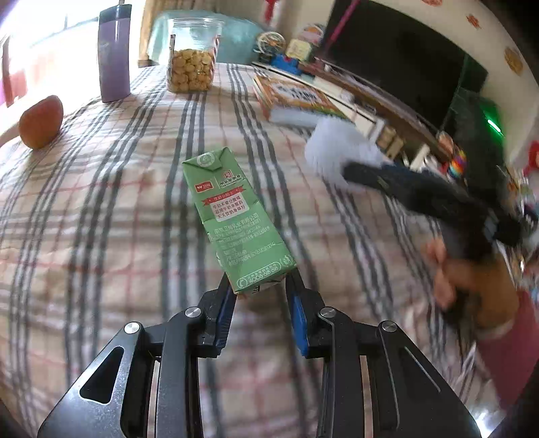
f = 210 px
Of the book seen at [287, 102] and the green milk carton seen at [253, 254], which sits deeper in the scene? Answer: The book.
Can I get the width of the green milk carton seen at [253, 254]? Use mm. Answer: 31 mm.
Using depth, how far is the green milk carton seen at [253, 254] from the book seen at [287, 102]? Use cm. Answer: 28.7 cm.
